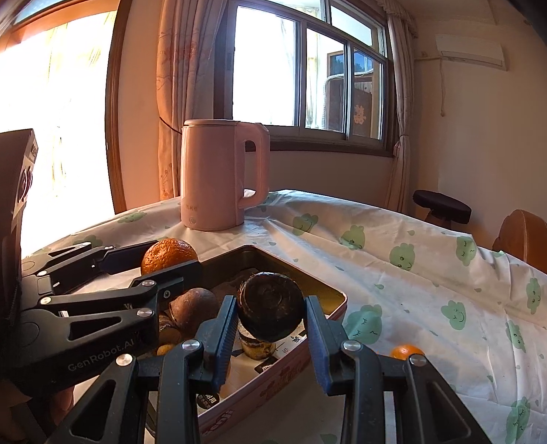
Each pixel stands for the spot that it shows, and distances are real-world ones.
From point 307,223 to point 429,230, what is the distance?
0.23 metres

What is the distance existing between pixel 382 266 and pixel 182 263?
296 mm

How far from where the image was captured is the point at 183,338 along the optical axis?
0.18 meters

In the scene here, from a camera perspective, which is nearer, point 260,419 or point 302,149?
point 260,419

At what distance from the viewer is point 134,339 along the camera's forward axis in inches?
2.85

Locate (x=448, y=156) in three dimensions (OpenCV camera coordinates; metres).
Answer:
(1.817, -0.729, 1.782)

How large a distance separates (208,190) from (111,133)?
81.1 centimetres

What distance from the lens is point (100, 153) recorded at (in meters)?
0.81

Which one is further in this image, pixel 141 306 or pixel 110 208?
pixel 110 208

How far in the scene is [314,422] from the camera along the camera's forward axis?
0.388ft

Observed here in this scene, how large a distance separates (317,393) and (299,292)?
10.9 centimetres

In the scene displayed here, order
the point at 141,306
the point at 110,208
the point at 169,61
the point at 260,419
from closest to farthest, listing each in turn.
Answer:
the point at 141,306
the point at 260,419
the point at 169,61
the point at 110,208

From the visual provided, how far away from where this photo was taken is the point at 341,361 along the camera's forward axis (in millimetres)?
68

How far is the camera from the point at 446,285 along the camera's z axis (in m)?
0.27

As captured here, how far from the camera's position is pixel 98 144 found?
2.595 feet

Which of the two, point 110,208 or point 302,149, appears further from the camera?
point 302,149

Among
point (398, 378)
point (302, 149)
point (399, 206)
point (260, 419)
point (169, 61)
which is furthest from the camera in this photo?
point (399, 206)

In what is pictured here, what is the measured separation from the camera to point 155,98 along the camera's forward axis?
83.2 centimetres

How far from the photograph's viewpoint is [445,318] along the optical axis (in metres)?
0.21

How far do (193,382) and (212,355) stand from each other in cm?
1.3

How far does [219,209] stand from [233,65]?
1.03 metres

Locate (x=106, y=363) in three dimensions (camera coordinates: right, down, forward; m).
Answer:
(-0.068, 0.055, 0.059)

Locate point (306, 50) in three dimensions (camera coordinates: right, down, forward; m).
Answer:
(0.229, -1.202, 1.236)
